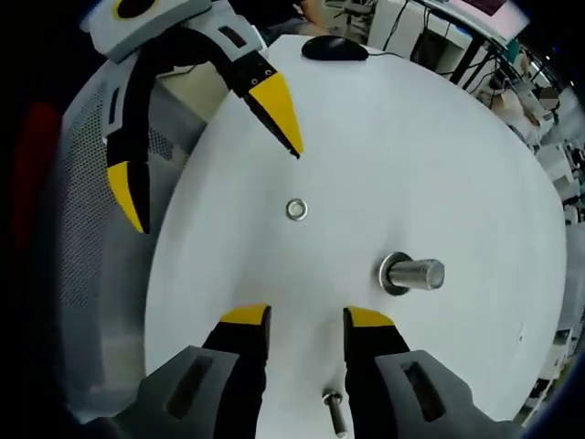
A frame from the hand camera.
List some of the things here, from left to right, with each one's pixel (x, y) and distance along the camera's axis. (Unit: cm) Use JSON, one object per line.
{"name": "small metal ring", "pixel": [296, 208], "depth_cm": 17.2}
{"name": "small metal ring", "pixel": [383, 279], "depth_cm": 14.1}
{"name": "white desk", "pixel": [396, 155], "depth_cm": 18.3}
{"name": "large metal bolt", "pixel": [398, 273], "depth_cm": 12.7}
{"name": "small metal bolt", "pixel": [425, 274], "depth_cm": 9.3}

